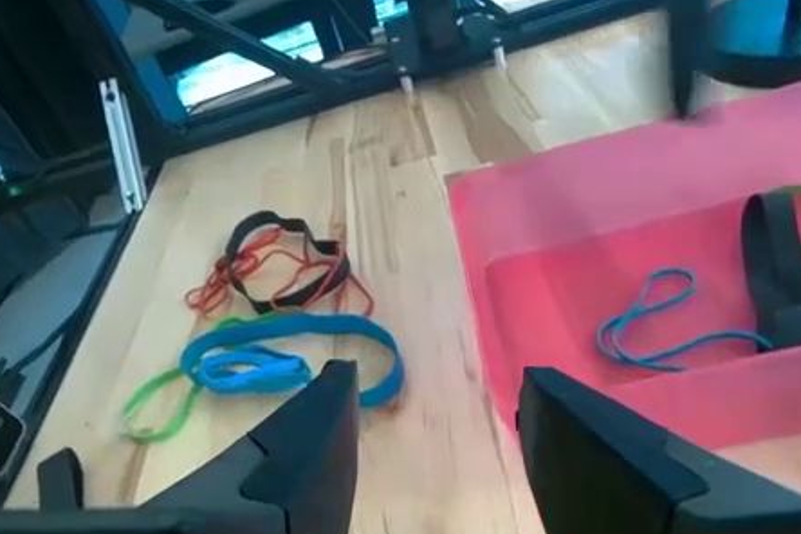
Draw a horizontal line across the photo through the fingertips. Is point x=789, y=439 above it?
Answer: No.
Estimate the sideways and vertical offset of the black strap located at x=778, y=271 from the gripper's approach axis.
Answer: Right 7.5 in and down 1.8 in.
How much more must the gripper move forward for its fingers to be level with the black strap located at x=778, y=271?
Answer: 7.4 in.
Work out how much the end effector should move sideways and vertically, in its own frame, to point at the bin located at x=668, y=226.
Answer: Right 6.7 in and down 1.7 in.
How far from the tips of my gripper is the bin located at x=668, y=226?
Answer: 12.8 in.
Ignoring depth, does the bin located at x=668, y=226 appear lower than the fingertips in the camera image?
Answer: No.
